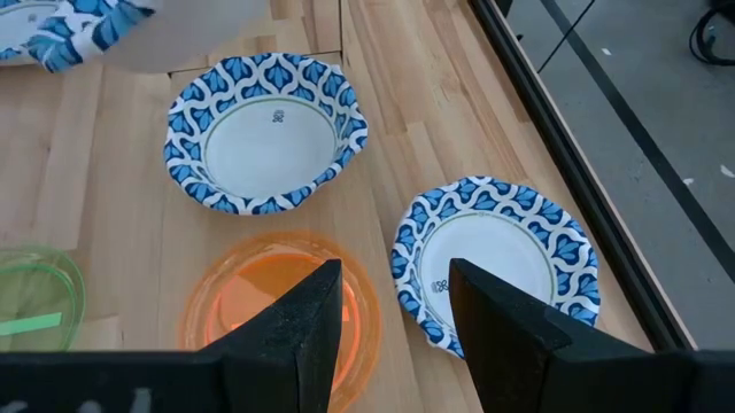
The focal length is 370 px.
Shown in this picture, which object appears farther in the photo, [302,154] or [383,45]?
[383,45]

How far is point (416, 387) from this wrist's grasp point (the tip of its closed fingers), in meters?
0.210

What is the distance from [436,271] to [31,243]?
0.410m

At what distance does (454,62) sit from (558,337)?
501mm

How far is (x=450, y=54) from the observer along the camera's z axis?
51.2cm

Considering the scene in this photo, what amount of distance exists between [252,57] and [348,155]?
0.162 meters

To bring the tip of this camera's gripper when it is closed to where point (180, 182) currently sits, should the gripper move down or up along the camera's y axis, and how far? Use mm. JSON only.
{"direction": "up", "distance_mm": 40}

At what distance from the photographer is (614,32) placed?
1812 millimetres

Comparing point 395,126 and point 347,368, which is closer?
point 347,368

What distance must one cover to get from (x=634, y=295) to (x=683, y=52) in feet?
6.721

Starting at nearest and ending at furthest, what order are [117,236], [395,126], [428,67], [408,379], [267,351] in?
[267,351], [408,379], [117,236], [395,126], [428,67]

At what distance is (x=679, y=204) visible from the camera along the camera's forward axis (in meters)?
1.370

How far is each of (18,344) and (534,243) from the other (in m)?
0.488

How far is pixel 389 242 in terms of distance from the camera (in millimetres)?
379

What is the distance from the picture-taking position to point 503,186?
1.208 ft

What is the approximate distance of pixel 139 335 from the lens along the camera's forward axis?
337 millimetres

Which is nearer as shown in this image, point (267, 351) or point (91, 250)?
point (267, 351)

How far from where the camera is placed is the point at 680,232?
1.319 meters

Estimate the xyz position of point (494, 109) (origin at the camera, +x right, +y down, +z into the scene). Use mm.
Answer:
(162, -125, 466)

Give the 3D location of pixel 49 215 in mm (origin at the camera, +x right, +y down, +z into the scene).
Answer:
(-333, 6, 391)

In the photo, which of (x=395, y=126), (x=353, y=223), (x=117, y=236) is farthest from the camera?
(x=395, y=126)

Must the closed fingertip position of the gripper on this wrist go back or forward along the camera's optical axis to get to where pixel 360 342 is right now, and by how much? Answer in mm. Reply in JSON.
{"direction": "forward", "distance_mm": 184}

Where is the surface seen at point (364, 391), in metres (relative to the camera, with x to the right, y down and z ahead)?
(0.000, 0.136, 0.278)

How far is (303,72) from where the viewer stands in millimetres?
382

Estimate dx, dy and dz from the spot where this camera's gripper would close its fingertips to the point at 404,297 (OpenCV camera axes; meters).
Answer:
(0.023, 0.055, 0.203)

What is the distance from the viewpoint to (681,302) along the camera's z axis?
1.205 metres

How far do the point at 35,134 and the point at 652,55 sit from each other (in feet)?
7.428
